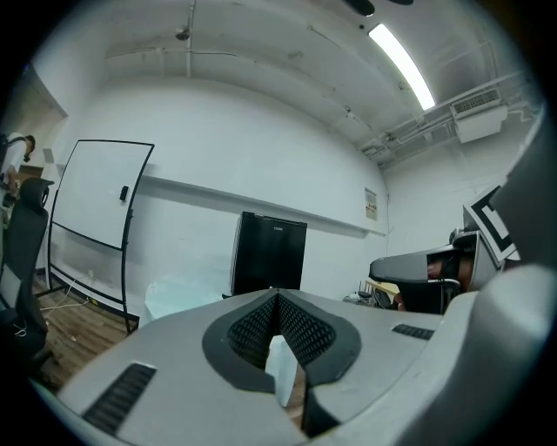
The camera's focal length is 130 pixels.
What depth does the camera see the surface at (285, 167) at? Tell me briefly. Roughly 1.40 m.
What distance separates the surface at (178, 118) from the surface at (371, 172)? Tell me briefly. Estimated: 3.15 m.
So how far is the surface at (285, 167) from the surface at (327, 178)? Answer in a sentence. They're about 0.63 m apart.
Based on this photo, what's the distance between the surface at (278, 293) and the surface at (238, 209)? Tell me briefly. About 1.29 m, straight-line.
